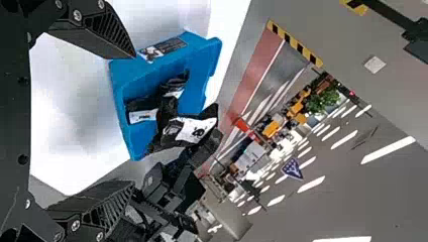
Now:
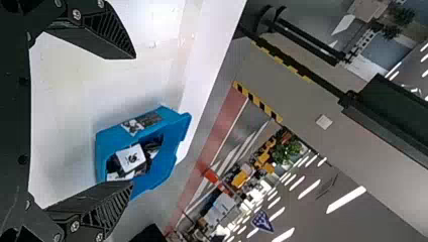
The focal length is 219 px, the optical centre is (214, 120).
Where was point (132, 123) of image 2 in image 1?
[150, 50]
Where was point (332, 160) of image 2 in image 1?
[378, 109]
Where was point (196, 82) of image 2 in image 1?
[227, 0]
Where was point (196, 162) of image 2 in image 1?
[227, 111]
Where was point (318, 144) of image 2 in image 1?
[363, 90]
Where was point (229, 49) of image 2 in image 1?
out of view
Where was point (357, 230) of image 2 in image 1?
[395, 181]
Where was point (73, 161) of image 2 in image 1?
[89, 96]
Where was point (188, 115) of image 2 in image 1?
[217, 40]
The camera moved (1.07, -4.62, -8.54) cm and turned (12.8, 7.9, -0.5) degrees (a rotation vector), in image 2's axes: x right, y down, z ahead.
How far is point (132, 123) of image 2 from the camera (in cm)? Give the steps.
Same point in image 1: (150, 50)
Lens distortion: small
With the camera's turn undone = (150, 50) rotated by (-12.8, -7.9, 0.5) degrees = (120, 98)
Parallax in y = 98 - 123 = -25 px
Pixels from centre = 98 - 120 = -22 px
Depth = (focal length · move down - pixels from centre · move ahead) / parallax = (219 · (-4.62) - (-22) · (-8.54)) / (-25) = (-1011.78 - 187.88) / (-25) = -1199.66 / (-25) = 48.0 cm
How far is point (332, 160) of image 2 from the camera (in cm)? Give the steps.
Same point in image 1: (378, 109)
Lens distortion: small
With the camera's turn undone = (378, 109) rotated by (-12.8, -7.9, 0.5) degrees = (337, 158)
Parallax in x = 337 - 332 = 5 px, too small to triangulate
Depth ≈ 240.4 cm
